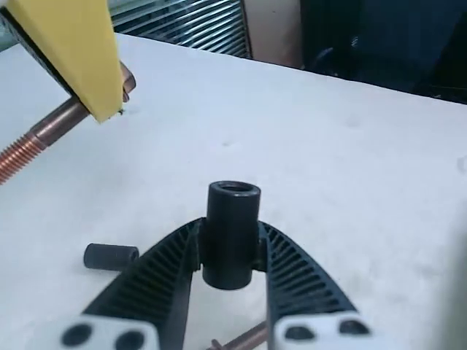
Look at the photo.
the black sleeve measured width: 2 cm
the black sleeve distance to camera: 12 cm
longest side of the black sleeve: 4 cm
